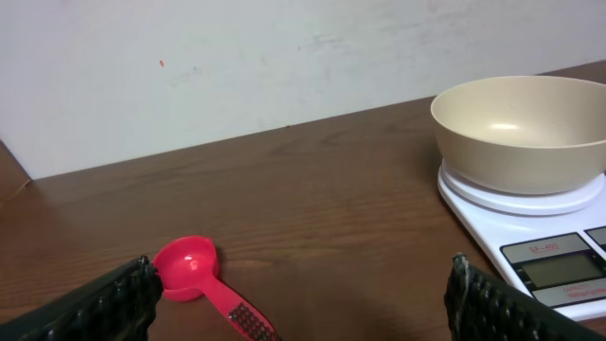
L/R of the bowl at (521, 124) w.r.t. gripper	right
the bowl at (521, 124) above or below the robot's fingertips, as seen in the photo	above
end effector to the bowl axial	11 in
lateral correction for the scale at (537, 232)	right
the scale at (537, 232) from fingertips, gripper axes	right: 8 in, down: 4 in, forward: 6 in
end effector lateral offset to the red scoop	left: 5 in
